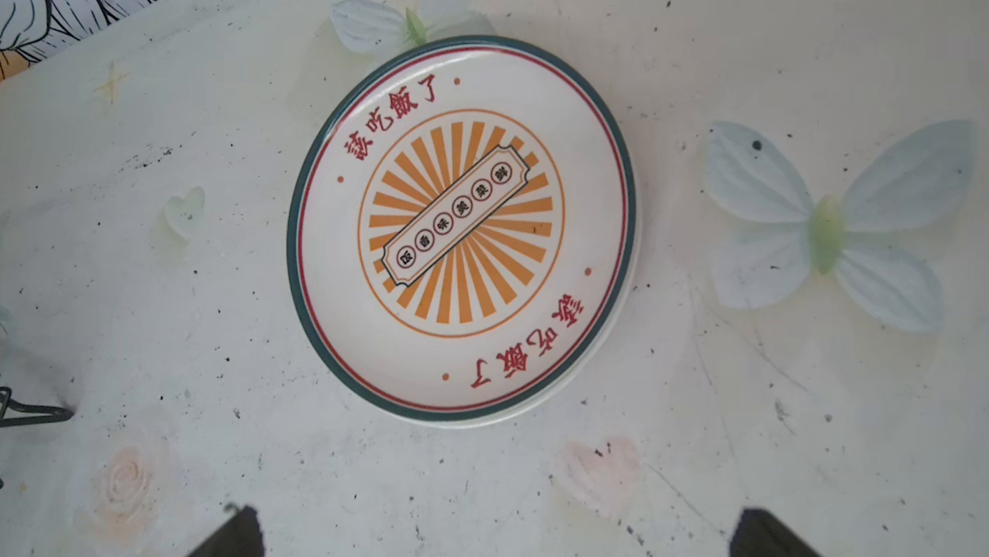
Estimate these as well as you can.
How far does the desk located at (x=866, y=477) lie from the point of view of this shot, in centimeters?
=> 18.8 centimetres
Would a 8 centimetres slot accommodate the flat sunburst plate widthwise? Return a boolean.
=> false
Could you work out the distance between the flat sunburst plate located at (x=465, y=232) and the desk, in centimeters?
=> 19.5 centimetres
